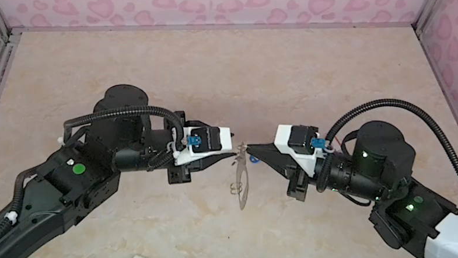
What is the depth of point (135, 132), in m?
0.57
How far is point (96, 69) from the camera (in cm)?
114.6
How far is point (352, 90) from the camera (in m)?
1.09
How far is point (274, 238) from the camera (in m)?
0.87
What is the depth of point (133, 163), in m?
0.60
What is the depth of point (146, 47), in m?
1.19
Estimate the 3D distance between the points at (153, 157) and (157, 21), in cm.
69.7
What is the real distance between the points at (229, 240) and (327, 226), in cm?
20.0
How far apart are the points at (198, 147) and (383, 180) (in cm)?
25.1
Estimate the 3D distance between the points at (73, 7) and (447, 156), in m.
0.96
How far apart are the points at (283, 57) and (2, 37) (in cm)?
79.5
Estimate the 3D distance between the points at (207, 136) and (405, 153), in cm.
25.2
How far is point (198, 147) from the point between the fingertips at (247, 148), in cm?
16.5
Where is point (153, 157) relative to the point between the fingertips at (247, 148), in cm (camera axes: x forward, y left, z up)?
-9.2, 14.2, 0.5
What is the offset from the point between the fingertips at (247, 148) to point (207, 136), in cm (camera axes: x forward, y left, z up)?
-15.0, 7.0, 4.3
